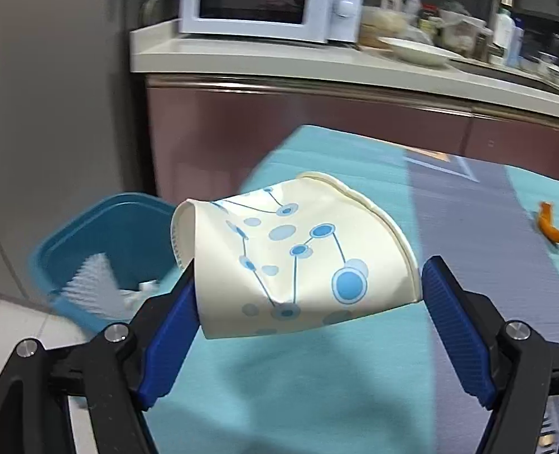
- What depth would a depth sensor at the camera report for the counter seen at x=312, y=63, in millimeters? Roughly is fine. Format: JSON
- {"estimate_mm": 621}
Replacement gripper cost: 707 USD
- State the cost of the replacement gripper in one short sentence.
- The replacement gripper costs 707 USD.
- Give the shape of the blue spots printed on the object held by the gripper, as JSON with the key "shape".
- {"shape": "round"}
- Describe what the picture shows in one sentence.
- A black and blue gripper holds a crushed white paper cup with a blue dot-and-line pattern over a teal and purple table, with a blue bin and a cluttered counter with a microwave behind it.
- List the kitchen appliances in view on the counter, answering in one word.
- Microwave
